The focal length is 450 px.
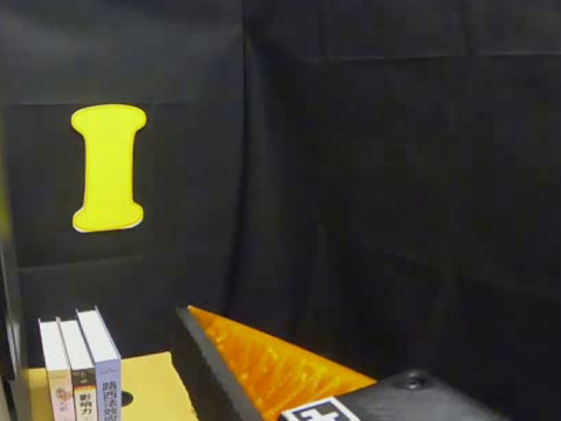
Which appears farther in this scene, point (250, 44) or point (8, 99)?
point (250, 44)

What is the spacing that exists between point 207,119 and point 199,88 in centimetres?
8.1

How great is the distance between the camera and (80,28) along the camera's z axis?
28.05 inches

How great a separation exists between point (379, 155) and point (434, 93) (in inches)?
6.45

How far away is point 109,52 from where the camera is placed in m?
0.765

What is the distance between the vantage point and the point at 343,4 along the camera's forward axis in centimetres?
76.2

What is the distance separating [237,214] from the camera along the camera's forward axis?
107.2cm

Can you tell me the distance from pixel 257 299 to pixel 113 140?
0.559 metres

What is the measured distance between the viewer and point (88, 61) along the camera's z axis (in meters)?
0.744

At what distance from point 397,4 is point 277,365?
0.745m

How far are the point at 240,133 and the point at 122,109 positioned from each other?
0.294 metres

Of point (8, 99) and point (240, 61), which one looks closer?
point (8, 99)

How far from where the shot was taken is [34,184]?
0.748 metres

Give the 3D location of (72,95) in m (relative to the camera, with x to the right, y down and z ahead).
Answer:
(-0.394, -0.251, 0.743)

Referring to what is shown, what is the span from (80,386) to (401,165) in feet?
2.105

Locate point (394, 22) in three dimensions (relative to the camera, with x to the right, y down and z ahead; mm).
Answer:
(233, -337, 705)

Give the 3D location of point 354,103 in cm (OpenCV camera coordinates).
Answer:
(15.0, -21.1, 81.0)

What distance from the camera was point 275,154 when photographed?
97.4cm

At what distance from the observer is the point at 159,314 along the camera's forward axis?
3.379 feet

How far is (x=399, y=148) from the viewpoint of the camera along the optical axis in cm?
77.1

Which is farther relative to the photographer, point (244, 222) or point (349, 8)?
point (244, 222)
